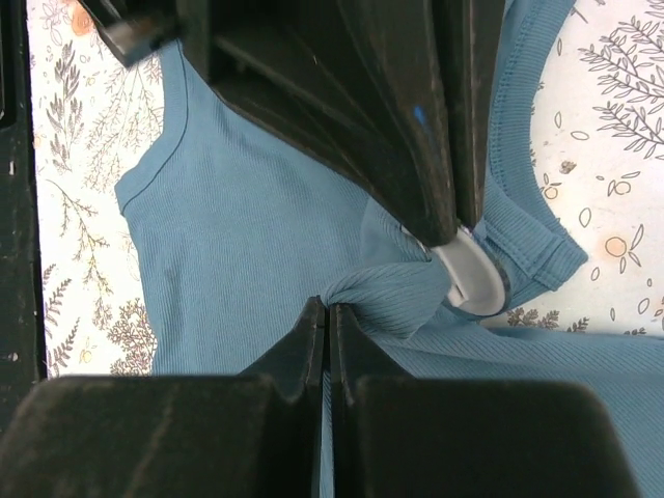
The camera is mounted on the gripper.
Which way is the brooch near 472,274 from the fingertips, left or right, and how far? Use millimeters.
Close to 44 millimeters to the right.

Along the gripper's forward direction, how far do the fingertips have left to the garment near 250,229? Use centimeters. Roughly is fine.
8 centimeters from the fingertips.

